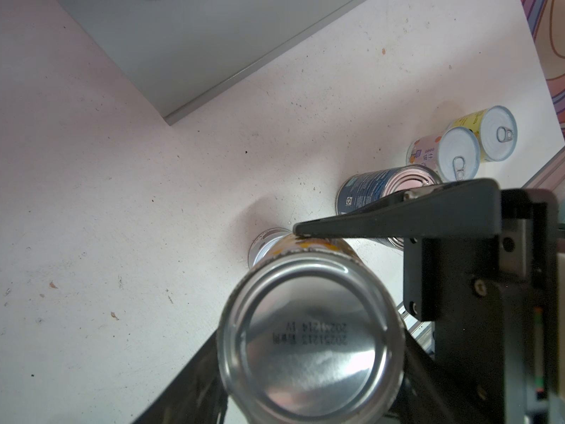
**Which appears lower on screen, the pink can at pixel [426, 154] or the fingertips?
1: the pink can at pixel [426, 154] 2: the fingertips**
2: the fingertips

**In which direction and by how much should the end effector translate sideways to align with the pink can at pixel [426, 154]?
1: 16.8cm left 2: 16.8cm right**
2: 16.8cm right

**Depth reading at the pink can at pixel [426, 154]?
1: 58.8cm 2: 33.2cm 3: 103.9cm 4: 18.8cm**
2: 33.2cm

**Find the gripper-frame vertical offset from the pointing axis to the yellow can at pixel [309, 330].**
1.7cm up

